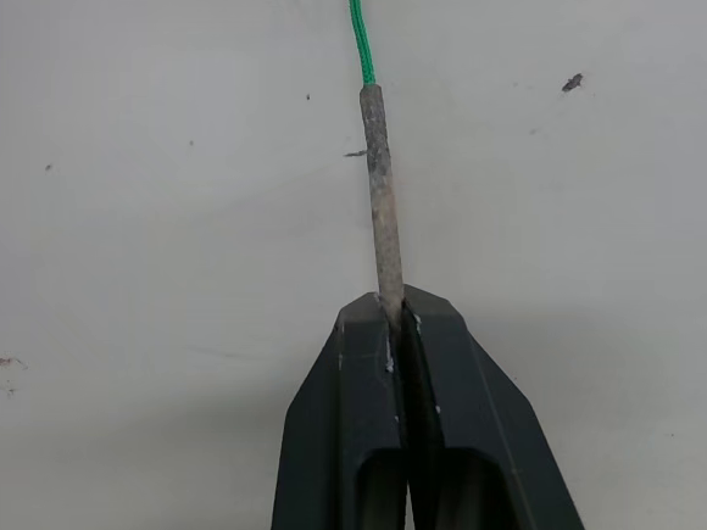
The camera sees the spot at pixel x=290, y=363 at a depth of 10.6 cm.
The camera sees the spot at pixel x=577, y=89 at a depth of 12.2 cm.
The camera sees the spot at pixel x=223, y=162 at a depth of 11.9 cm.
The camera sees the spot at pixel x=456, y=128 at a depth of 11.8 cm.
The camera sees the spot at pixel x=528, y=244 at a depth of 11.0 cm.
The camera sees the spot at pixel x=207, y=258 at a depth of 11.3 cm.
